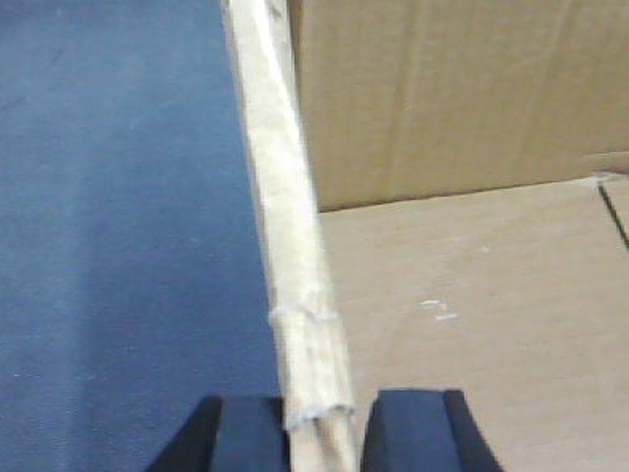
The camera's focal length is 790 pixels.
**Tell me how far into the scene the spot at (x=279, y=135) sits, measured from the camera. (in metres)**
0.12 m

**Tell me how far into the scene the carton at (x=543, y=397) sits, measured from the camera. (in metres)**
0.30 m

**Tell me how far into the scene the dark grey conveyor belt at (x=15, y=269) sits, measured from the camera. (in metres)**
0.53 m

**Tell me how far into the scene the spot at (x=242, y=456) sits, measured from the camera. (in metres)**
0.09 m

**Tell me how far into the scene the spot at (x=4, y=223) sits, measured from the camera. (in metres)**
0.55 m

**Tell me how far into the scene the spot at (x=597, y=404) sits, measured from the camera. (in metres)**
0.30 m

